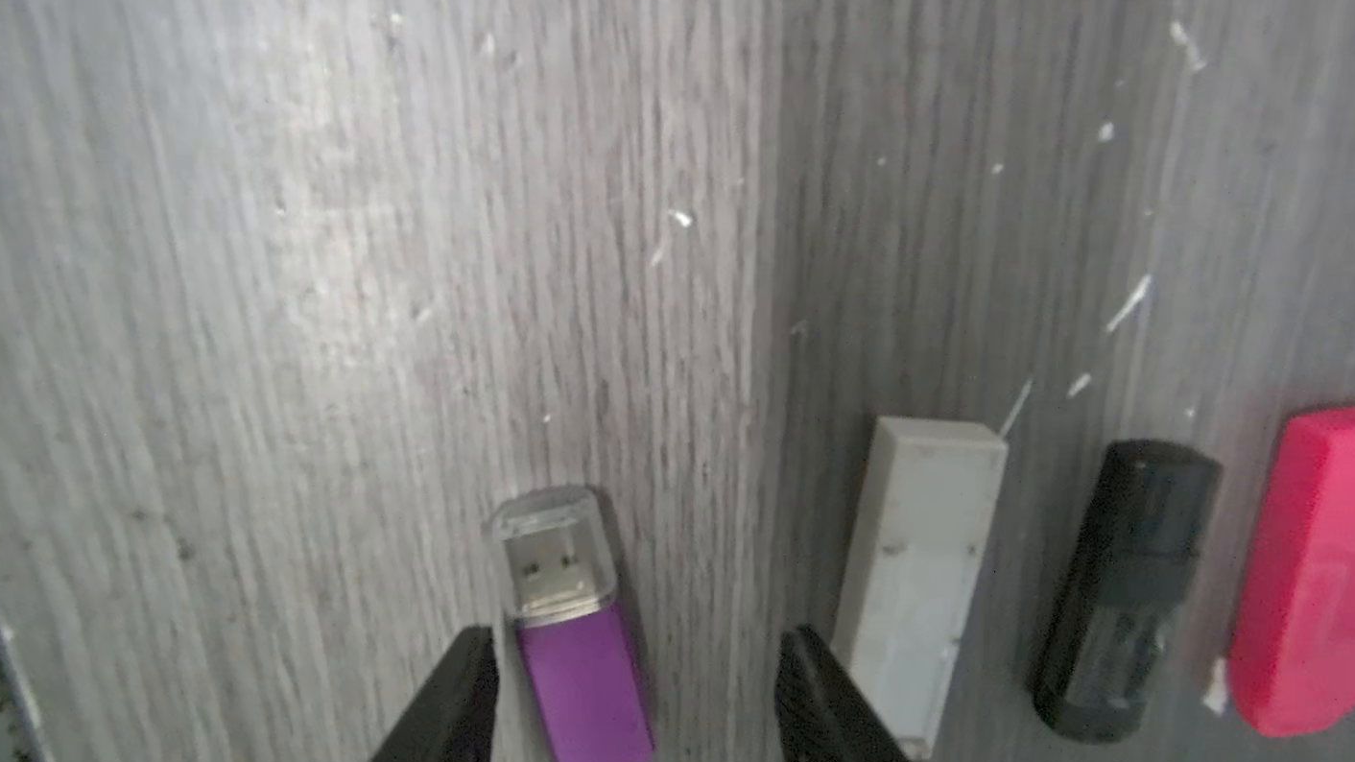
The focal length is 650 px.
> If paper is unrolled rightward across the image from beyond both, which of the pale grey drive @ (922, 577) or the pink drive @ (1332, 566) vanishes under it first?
the pale grey drive
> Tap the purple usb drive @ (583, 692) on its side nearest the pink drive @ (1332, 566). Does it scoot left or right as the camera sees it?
left
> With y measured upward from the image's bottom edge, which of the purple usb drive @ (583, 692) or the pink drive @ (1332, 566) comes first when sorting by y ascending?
the purple usb drive
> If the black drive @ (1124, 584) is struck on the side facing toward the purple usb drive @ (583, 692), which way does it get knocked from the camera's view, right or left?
right
